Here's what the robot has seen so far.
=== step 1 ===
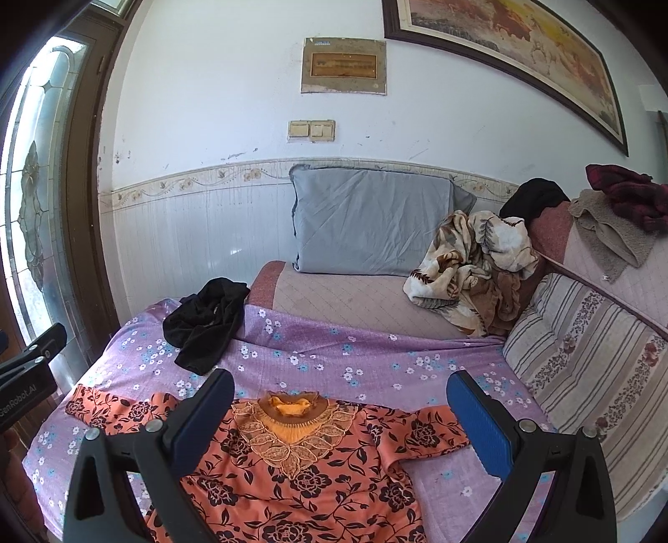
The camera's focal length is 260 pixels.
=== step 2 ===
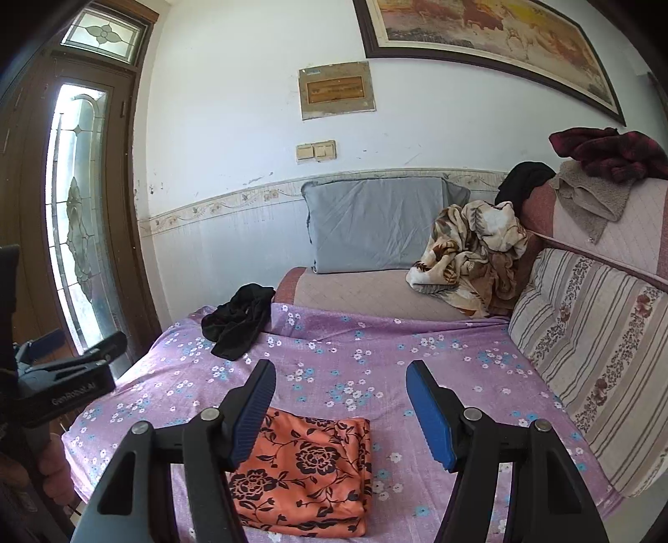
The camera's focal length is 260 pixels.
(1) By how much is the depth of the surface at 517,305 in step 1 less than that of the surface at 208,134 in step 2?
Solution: 318 mm
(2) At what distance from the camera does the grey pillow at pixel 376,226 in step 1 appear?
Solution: 814 mm
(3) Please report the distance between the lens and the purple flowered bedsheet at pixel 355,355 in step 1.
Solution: 721 mm
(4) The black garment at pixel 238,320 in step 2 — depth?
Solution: 929 mm
